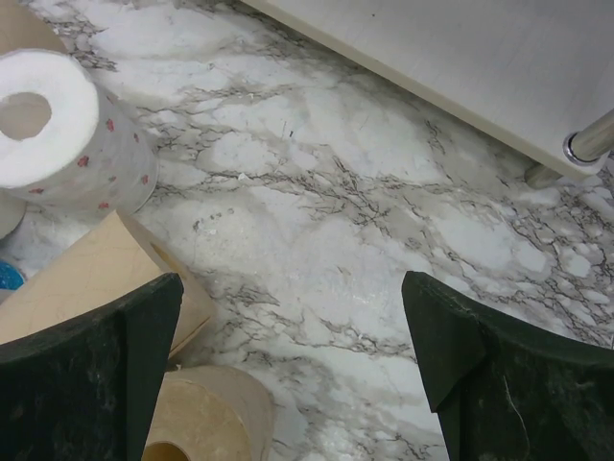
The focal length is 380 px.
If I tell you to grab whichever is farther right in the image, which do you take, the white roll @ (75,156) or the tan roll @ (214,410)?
The tan roll.
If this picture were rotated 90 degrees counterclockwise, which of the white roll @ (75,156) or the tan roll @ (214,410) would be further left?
The white roll.
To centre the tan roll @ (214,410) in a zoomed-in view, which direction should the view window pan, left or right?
Left.
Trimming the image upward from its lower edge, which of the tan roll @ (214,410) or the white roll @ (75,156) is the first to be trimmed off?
The tan roll.
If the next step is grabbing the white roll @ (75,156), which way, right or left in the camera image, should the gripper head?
Left.
